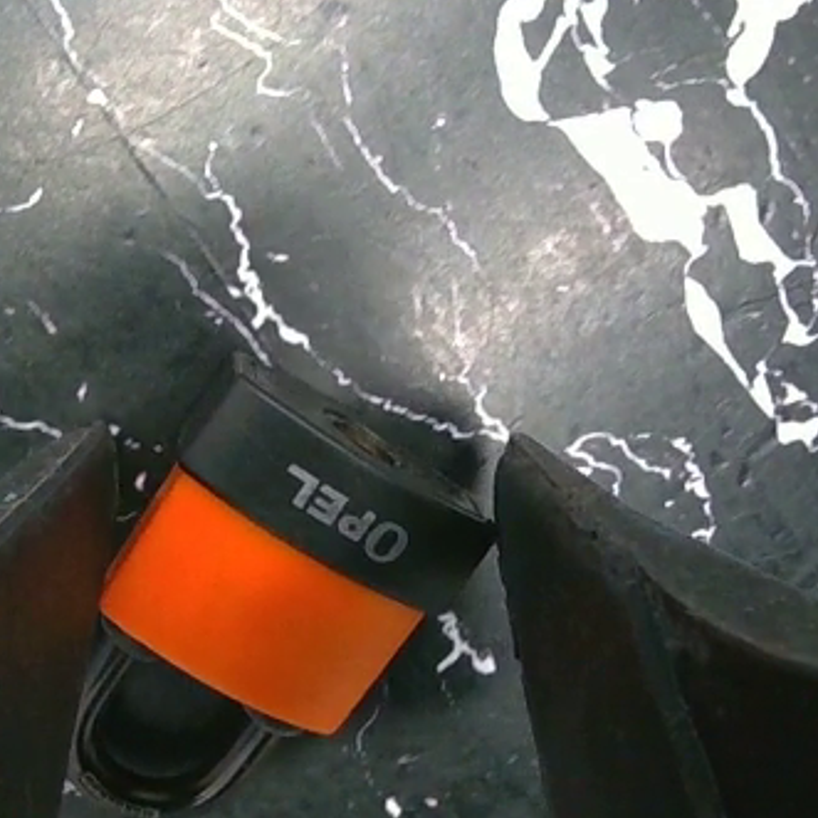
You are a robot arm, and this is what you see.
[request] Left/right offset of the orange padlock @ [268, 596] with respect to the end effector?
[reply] left: 4mm
